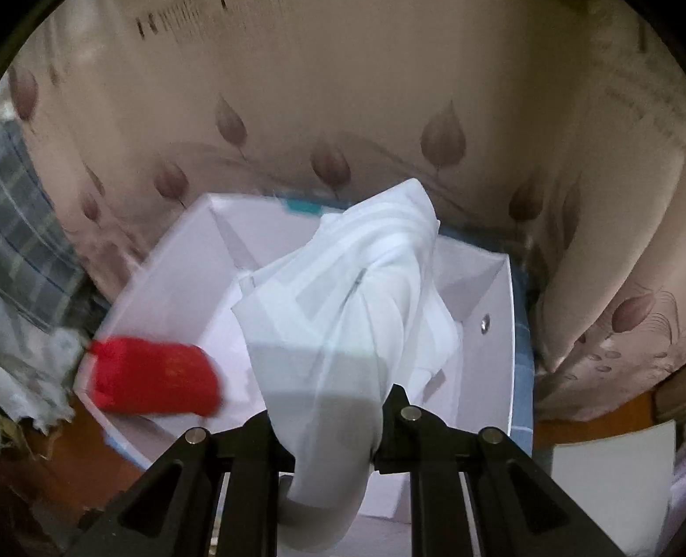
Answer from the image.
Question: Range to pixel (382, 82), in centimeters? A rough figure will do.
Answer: 25 centimeters

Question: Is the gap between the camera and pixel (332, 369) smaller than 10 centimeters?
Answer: Yep

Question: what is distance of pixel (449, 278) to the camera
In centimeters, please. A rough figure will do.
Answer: 25 centimeters

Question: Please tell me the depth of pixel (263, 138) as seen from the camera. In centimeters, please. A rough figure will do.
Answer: 36 centimeters

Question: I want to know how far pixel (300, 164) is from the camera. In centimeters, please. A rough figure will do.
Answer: 39 centimeters

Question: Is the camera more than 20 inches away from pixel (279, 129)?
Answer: Nope

